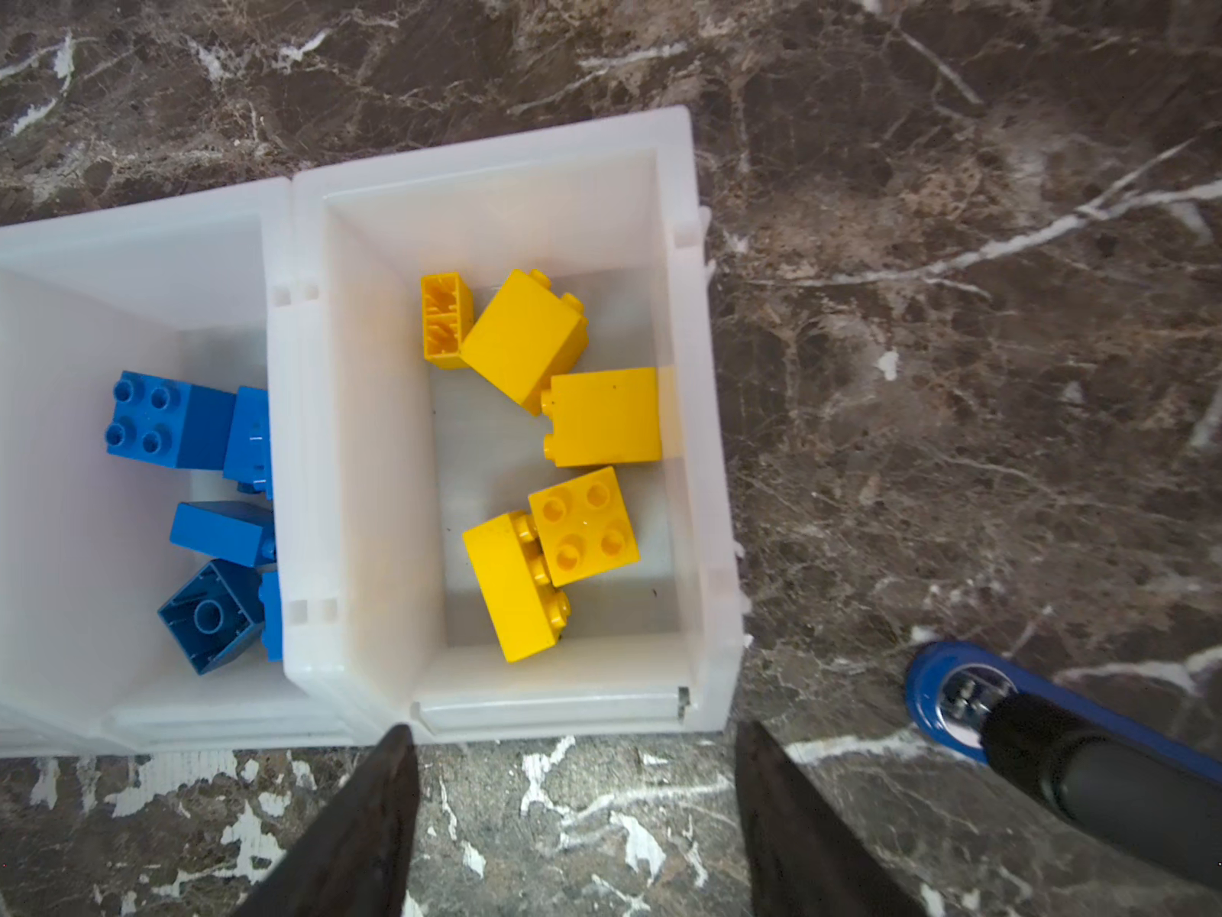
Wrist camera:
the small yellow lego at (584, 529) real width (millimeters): 31
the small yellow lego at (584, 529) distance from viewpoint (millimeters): 178
